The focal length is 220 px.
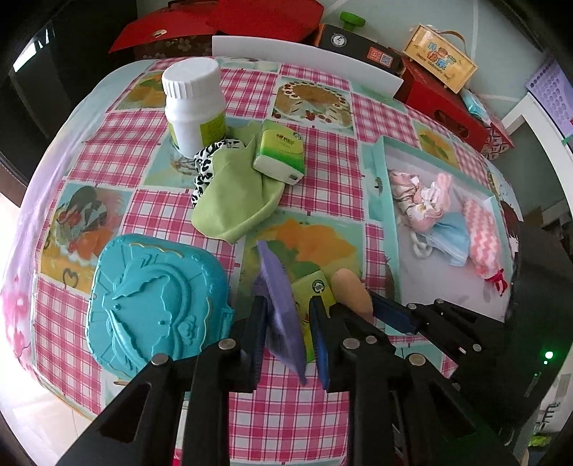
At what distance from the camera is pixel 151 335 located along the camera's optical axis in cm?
8.2

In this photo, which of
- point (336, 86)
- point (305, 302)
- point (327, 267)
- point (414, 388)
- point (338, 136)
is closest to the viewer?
point (414, 388)

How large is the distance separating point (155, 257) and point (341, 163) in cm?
22.0

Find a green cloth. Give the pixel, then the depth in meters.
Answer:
[233, 201], 0.173 meters

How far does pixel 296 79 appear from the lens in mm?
279

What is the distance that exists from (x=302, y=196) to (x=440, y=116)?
505 millimetres

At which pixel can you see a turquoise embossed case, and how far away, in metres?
(150, 301), 0.087 metres

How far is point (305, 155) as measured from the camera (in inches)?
9.24

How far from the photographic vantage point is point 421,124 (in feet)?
1.023

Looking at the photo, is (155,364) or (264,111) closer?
(155,364)

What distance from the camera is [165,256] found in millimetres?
96

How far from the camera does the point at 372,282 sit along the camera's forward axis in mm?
201

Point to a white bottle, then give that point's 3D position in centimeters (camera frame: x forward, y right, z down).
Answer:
(195, 108), at (14.5, -7.5, -11.5)

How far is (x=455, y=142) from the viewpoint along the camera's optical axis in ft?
1.082

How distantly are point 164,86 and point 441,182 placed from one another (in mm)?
265

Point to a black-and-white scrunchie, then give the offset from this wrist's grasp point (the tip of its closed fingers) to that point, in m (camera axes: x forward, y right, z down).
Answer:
[204, 169], offset (0.044, -0.070, -0.102)

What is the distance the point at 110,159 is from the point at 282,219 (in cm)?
22.3

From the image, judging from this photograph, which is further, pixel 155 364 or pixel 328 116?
pixel 328 116

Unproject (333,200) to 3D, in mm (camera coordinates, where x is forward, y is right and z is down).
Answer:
(221, 50, -48)

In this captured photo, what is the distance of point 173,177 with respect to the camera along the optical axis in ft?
0.658

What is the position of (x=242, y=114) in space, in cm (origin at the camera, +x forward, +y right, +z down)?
(24.2, -5.5, -17.0)

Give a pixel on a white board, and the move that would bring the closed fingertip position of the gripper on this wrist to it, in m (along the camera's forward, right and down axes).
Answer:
(304, 61), offset (0.188, 0.038, -0.399)

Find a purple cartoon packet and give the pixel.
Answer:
(281, 305)
